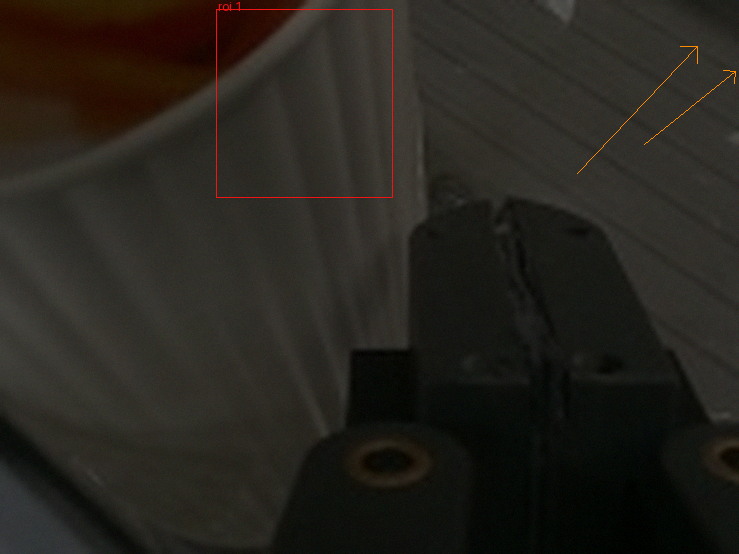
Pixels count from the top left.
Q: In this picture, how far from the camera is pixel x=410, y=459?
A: Estimated at 7.2 cm.
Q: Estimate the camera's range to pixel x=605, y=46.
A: That's 19.9 cm.
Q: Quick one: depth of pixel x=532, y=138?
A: Its depth is about 19.2 cm.
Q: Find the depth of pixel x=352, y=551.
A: 6.3 cm from the camera.
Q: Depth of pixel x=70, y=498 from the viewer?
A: I'd say 17.2 cm.
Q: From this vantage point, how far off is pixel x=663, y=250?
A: Maybe 18.1 cm.
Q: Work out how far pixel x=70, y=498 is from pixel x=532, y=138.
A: The distance is about 10.0 cm.
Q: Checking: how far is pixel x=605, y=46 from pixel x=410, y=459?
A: Roughly 14.5 cm.
